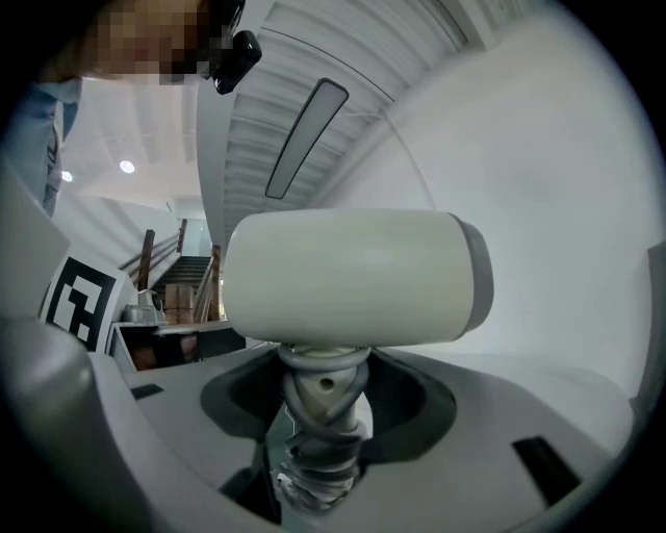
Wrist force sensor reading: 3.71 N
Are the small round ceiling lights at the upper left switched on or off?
switched on
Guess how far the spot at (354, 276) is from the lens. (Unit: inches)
approximately 2.2 inches
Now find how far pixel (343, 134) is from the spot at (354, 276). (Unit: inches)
approximately 69.5 inches
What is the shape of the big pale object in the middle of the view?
a rounded cylinder
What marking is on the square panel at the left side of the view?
It has a blocky black-and-white pattern, like a fiducial marker.
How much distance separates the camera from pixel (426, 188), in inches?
approximately 31.9 inches
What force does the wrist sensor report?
The wrist sensor reports a force of 3.71 N.
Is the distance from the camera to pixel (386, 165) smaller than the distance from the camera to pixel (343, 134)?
yes
